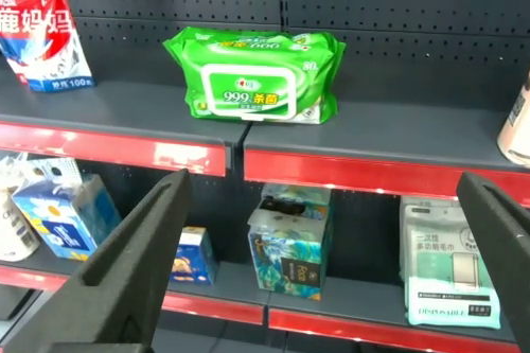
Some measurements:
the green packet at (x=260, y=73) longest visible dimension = 18.3 centimeters.
